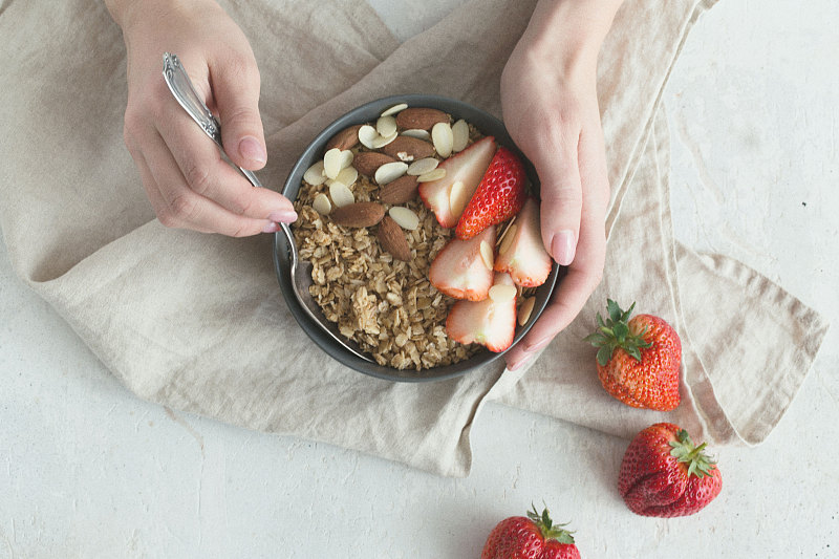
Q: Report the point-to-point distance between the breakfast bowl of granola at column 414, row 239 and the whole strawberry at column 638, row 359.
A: roughly 130 millimetres
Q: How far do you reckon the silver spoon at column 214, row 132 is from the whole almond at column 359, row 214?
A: roughly 80 millimetres
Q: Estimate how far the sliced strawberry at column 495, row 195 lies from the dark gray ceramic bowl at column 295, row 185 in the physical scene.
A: roughly 99 millimetres
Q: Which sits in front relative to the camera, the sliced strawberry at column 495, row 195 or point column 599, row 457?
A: the sliced strawberry at column 495, row 195
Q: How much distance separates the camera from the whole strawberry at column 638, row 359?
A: roughly 519 millimetres
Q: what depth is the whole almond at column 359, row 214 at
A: roughly 484 millimetres
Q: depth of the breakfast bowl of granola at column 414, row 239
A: roughly 494 millimetres
